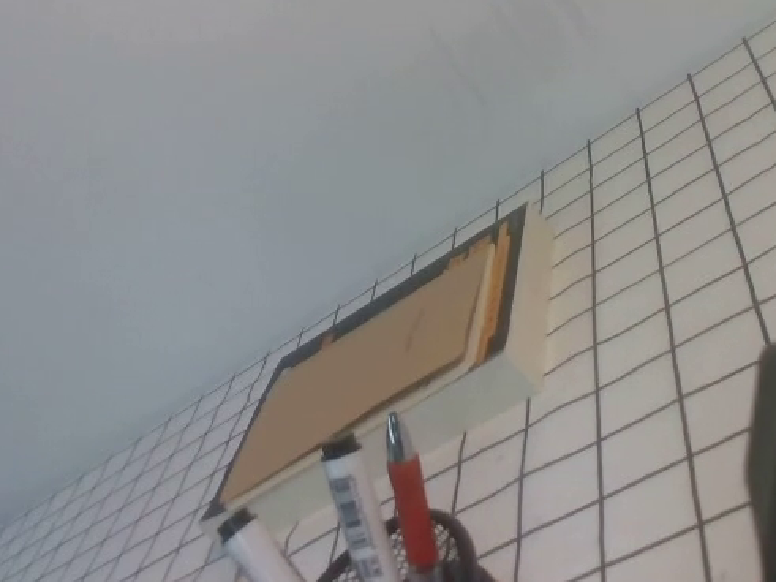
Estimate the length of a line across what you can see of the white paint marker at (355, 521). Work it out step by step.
Physical span: about 1.4 cm
Opposite edges: (342, 526), (380, 514)
Span in the image = sqrt((380 - 342)^2 + (526 - 514)^2) = 40 px
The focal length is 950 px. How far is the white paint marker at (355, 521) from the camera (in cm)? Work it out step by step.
Distance = focal length * physical span / span in the image = 950 * 1.4 / 40 = 33.2 cm
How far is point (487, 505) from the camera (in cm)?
50.5
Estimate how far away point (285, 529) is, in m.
0.638
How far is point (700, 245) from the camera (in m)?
0.555
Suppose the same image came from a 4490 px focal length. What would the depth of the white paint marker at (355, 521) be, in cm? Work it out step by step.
Distance = focal length * physical span / span in the image = 4490 * 1.4 / 40 = 157.2 cm
